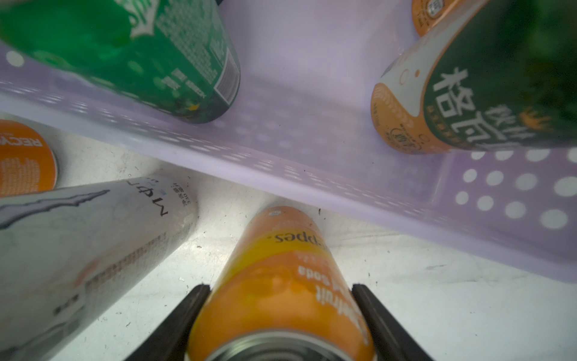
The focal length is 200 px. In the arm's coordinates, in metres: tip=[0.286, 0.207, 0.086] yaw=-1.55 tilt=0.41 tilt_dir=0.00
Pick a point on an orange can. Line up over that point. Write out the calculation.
Orange can: at (281, 281)
Spot straight below the gripper: (282, 241)
Offset right in the image ≈ -0.001 m
Offset up in the image ≈ 0.022 m (as if seen from straight overhead; perspective puts the point's pixel below the landing spot)
Image right, in the arm's axes = (cos(yaw), sin(yaw)) = (cos(-1.55), sin(-1.55)) = (0.021, -1.000)
Image up, in the arm's axes = (-sin(yaw), cos(yaw)) = (1.000, 0.021)
Move = offset right × image right + offset up × image up = -0.001 × (0.021, -1.000) + 0.022 × (1.000, 0.021) = (0.022, 0.001) m
Target = tip + move = (0.286, 0.207) + (0.022, 0.001) = (0.308, 0.208) m
Length of the move = √(0.022² + 0.001²) = 0.022 m
Lined up to begin with (within 0.02 m)? 0.022 ≥ 0.02, so no
